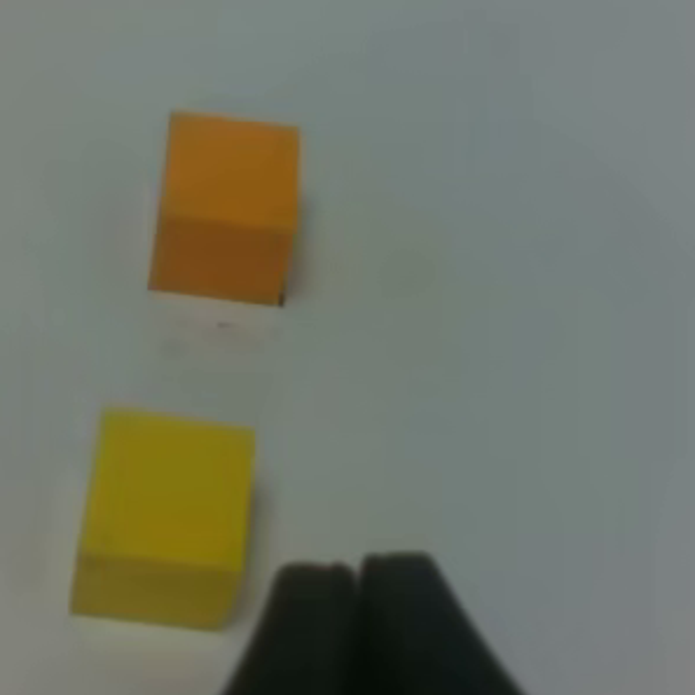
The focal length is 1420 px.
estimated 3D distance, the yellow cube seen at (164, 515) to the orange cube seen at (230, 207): 10.1 cm
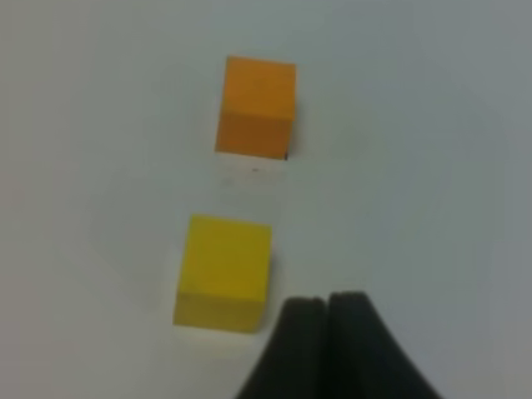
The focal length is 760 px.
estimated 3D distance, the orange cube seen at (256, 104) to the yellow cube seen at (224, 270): 10.2 cm
